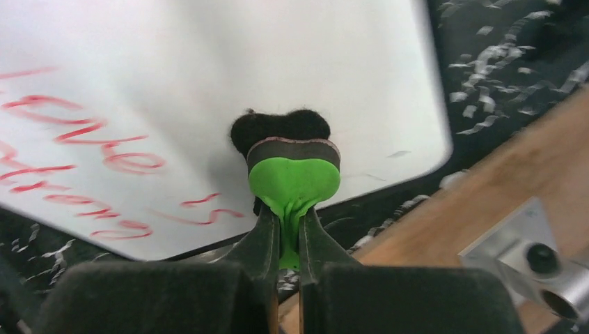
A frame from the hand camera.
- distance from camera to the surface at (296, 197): 118 mm
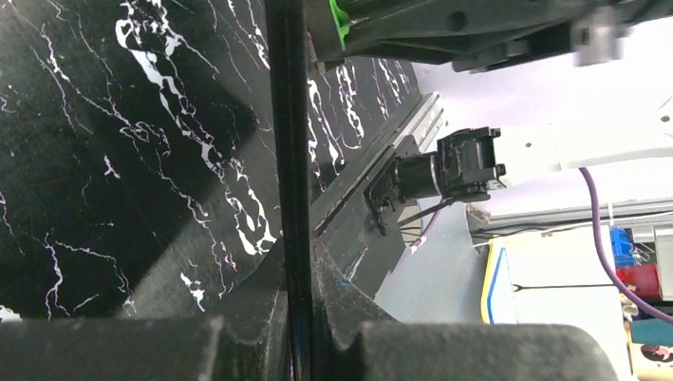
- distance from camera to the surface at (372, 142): 572 mm
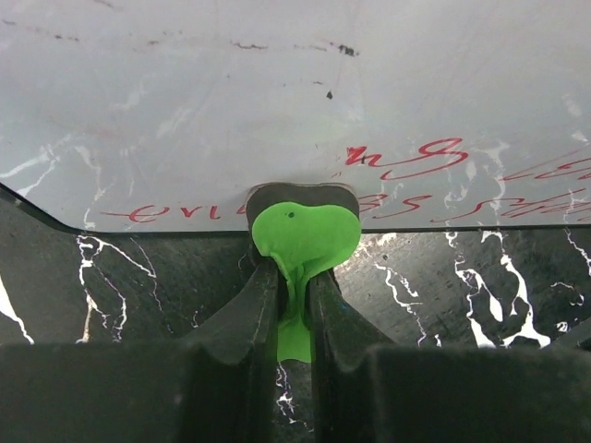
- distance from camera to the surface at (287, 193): 118 mm
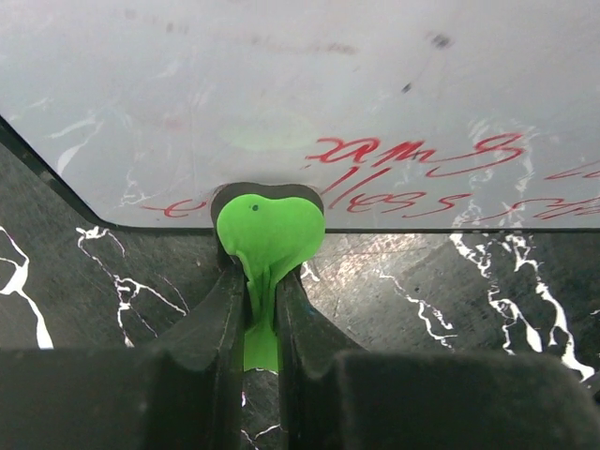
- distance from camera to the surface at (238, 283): 121 mm
